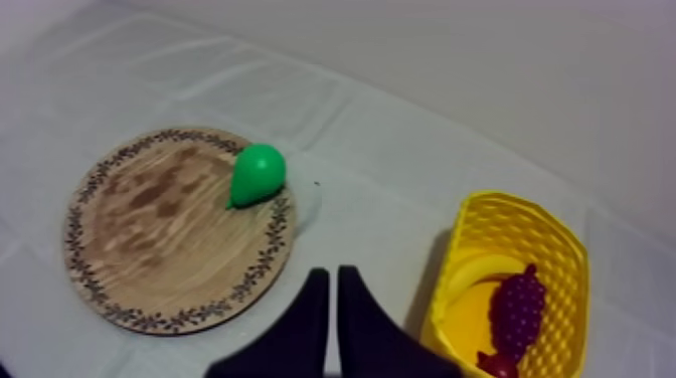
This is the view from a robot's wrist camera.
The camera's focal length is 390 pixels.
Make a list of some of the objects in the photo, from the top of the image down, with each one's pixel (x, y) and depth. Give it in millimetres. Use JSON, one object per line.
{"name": "green toy pear", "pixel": [260, 169], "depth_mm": 440}
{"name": "yellow plastic basket", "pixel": [487, 222], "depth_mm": 454}
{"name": "round wooden plate", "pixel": [153, 245], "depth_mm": 420}
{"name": "yellow toy banana", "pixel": [473, 269], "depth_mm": 441}

